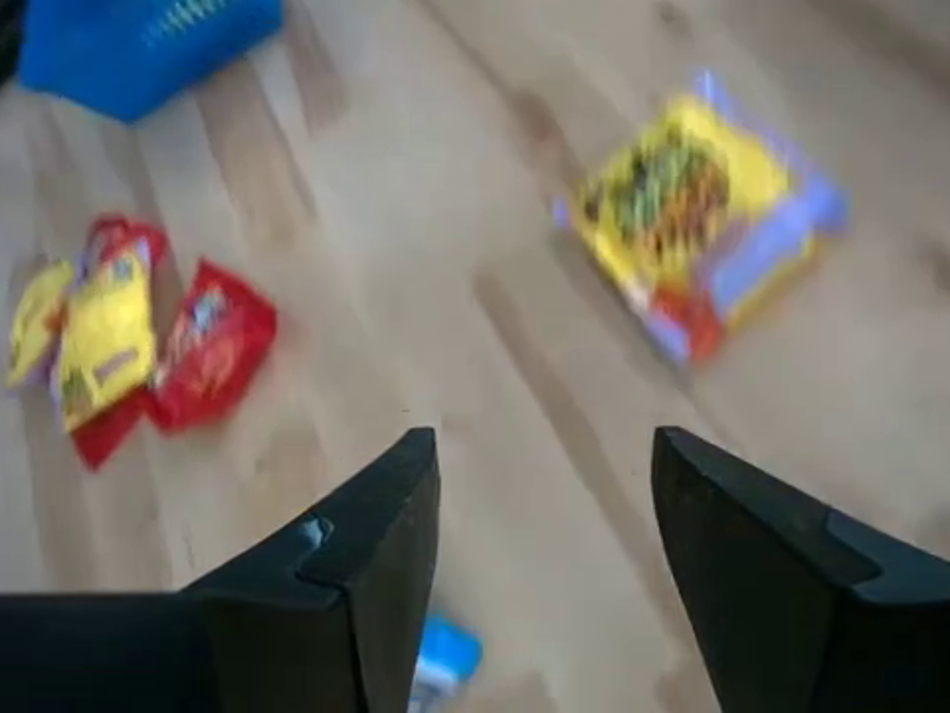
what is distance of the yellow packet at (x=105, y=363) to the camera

297 mm.

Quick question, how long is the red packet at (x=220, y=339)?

73 mm.

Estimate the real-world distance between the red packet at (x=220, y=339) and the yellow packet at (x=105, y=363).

60 mm.

